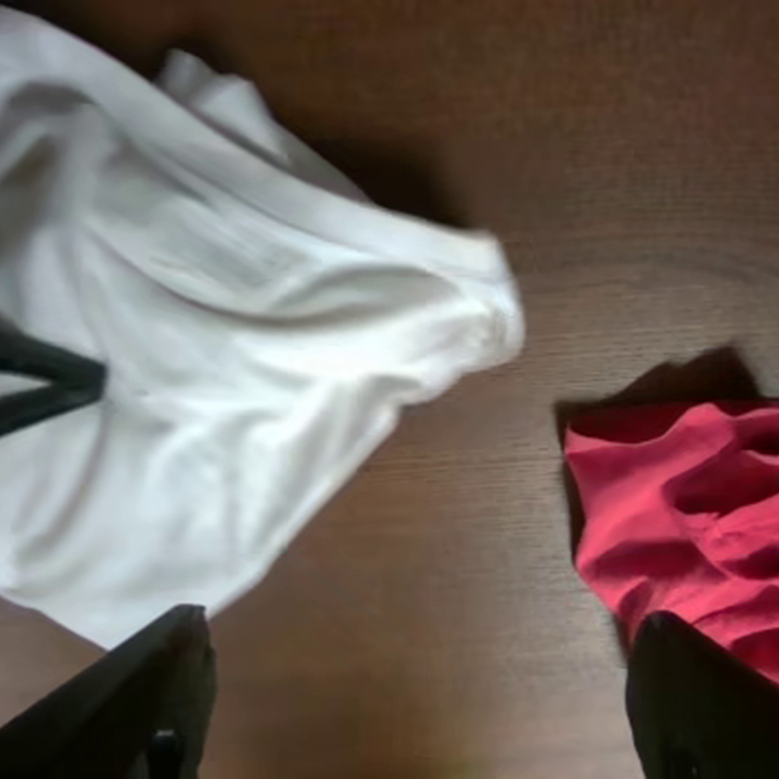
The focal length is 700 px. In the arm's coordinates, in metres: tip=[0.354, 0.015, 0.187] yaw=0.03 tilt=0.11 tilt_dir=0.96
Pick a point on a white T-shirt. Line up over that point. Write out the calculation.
White T-shirt: at (174, 247)
Spot straight below the gripper: (391, 333)
Error right in the image ≈ -0.071 m
Error up in the image ≈ 0.031 m
Image right, in the arm's axes = (cos(yaw), sin(yaw)) = (cos(0.03), sin(0.03)) = (1.000, 0.030)
Image up, in the arm's axes = (-sin(yaw), cos(yaw)) = (-0.030, 1.000)
Move = error right * image right + error up * image up = -0.071 * (1.000, 0.030) + 0.031 * (-0.030, 1.000) = (-0.072, 0.029) m
Goal = tip + move = (0.354, 0.015) + (-0.072, 0.029) = (0.282, 0.044) m
Length of the move = sqrt((-0.072)^2 + 0.029^2) = 0.078 m
Lined up before moving (within 0.02 m)? 0.078 >= 0.02, so no
